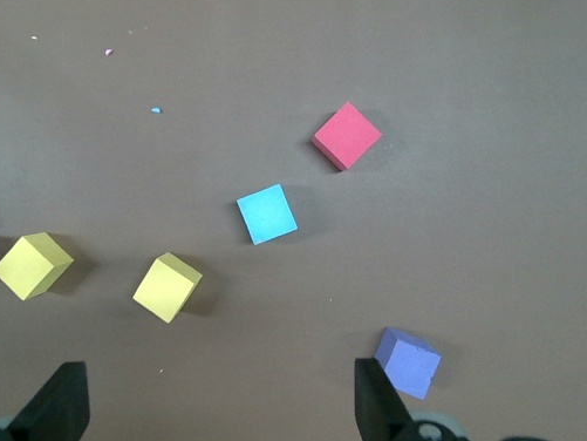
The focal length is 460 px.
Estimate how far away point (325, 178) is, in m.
0.617
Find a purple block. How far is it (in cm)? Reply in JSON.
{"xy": [408, 363], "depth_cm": 55.8}
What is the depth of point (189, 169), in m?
0.631
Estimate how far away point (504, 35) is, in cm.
59.6
